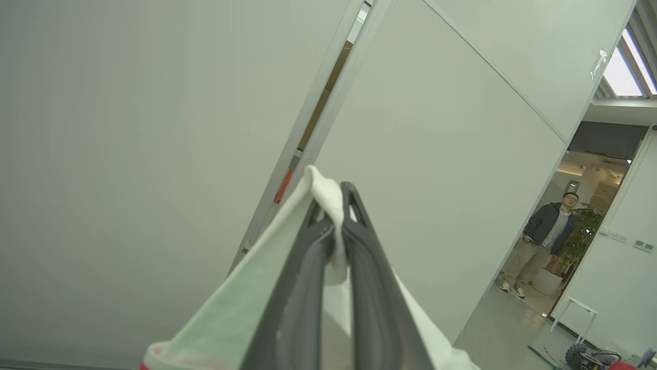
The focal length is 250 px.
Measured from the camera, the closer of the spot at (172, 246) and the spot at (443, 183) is the spot at (172, 246).
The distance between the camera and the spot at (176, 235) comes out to 0.57 m.
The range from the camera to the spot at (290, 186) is 0.62 m.
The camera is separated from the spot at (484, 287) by 1.02 m.
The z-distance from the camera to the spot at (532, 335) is 2.31 m.
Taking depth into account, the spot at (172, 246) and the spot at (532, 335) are 3.22 m apart.
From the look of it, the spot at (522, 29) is 0.74 m from the camera.
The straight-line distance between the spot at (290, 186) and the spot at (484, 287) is 0.95 m.
